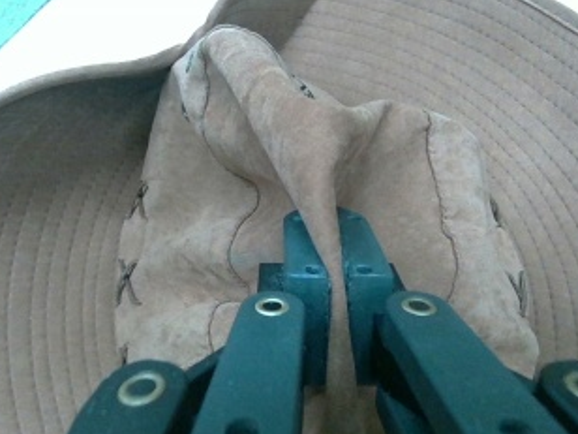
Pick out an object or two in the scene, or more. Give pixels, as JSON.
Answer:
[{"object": "stitched brim", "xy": [14, 275]}]

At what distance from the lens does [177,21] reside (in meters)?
0.339

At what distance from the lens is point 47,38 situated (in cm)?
35.3

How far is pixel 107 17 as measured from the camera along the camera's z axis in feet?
1.151

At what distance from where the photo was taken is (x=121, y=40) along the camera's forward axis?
34.1 cm

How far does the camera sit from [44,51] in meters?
0.350

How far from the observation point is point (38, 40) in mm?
354

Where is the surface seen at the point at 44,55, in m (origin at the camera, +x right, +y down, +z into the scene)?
(-0.214, -0.141, 0.349)

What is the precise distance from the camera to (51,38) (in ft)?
1.158

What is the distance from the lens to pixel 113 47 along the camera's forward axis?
34.0 centimetres
